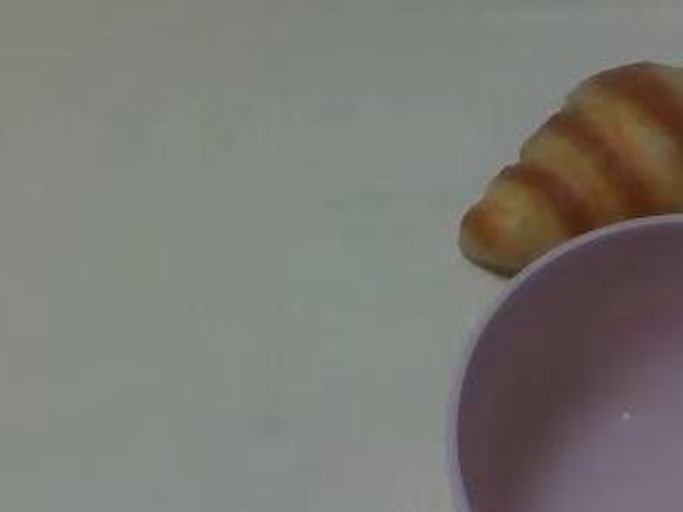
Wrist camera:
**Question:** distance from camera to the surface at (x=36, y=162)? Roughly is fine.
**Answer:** 47 cm

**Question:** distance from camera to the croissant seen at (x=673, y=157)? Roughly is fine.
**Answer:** 41 cm

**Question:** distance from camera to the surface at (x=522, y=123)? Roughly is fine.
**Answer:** 48 cm

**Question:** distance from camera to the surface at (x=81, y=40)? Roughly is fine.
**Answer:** 51 cm

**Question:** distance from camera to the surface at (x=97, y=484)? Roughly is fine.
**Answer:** 39 cm

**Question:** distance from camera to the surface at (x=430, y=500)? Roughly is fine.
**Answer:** 38 cm

